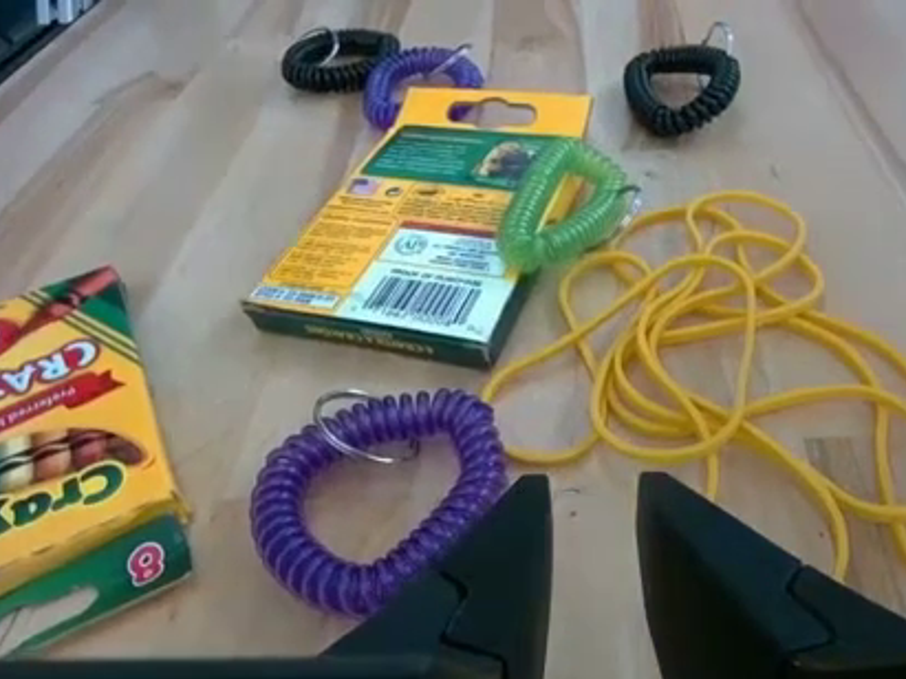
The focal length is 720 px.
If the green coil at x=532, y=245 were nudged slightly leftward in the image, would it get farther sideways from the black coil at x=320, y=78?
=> no
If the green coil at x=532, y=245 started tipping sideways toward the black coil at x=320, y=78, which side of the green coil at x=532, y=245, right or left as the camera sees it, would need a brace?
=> left
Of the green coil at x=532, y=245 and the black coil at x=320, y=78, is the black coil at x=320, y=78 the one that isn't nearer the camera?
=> yes
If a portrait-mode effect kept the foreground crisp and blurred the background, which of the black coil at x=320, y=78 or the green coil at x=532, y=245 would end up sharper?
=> the green coil
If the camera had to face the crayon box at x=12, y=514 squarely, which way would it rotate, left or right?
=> left
